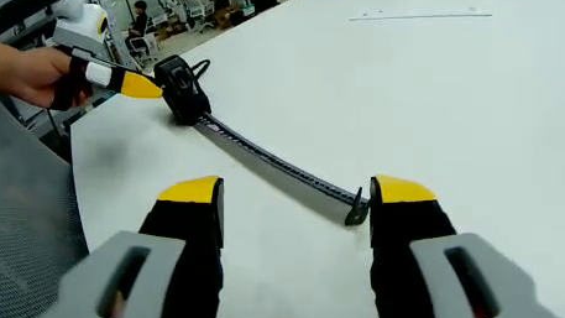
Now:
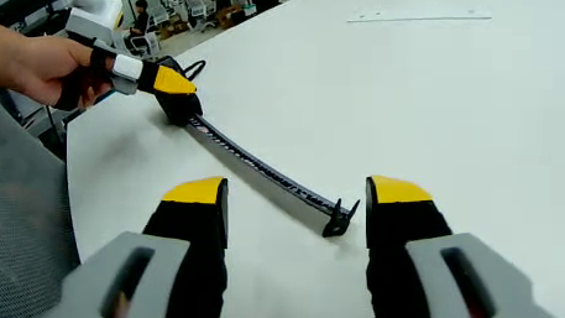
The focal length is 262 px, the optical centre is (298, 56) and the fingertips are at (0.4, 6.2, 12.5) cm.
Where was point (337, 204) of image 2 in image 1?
[357, 194]
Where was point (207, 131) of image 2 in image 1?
[217, 129]
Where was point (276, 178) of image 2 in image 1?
[293, 172]
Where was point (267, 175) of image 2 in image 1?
[284, 168]
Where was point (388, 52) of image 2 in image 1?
[391, 49]
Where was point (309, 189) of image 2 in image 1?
[326, 181]
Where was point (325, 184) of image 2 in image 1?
[341, 177]
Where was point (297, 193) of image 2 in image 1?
[315, 185]
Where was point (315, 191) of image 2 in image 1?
[333, 183]
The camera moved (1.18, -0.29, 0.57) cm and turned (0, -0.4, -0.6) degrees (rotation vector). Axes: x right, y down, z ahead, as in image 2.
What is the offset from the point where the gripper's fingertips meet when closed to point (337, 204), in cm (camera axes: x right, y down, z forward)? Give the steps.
In image 1: (357, 194)
Lens distortion: too large to triangulate
Depth by eye ≈ 12.5 cm
Right of the camera ≈ 2.1 cm
Down from the camera ≈ 8.1 cm
Offset = (right, down, depth) - fingertips = (2.1, 8.1, 12.5) - (0.4, 6.2, 12.5) = (1.7, 1.9, 0.0) cm
Between the fingers? no
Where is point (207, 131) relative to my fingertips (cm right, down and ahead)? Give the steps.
In image 1: (217, 129)
Lens distortion: too large to triangulate
Depth by eye ≈ 27.1 cm
Right of the camera ≈ -10.1 cm
Down from the camera ≈ 8.4 cm
Offset = (right, down, depth) - fingertips = (-10.1, 8.4, 27.1) - (0.4, 6.2, 12.5) = (-10.5, 2.2, 14.6) cm
Between the fingers? no
